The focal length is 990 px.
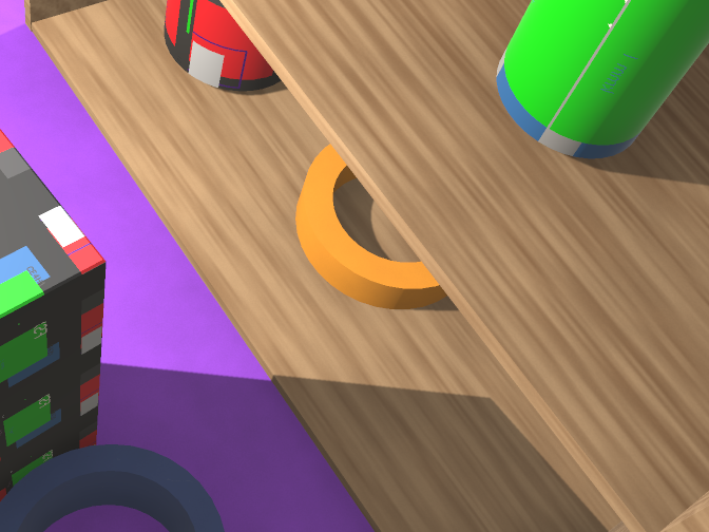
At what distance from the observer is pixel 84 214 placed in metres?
0.551

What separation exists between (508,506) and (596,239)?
0.640 ft

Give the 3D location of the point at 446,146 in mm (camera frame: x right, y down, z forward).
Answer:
(35, -46, 379)

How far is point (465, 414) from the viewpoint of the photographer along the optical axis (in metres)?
0.535

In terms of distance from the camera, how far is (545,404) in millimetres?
331

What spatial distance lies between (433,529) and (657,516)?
195 millimetres

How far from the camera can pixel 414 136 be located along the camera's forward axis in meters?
0.377

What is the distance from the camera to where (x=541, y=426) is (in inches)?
21.33

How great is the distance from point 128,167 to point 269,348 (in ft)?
0.450

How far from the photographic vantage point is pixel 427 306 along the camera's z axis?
0.564m

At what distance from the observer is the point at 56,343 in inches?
13.75

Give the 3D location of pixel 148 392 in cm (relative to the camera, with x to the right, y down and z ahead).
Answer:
(-10.5, 6.4, 50.7)

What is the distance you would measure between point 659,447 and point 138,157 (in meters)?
0.350

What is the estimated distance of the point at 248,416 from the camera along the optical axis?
513 mm

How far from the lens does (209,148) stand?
585mm

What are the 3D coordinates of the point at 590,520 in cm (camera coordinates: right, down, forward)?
(12.5, 13.5, 52.0)

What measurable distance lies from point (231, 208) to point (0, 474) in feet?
0.688

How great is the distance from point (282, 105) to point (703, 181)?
291mm
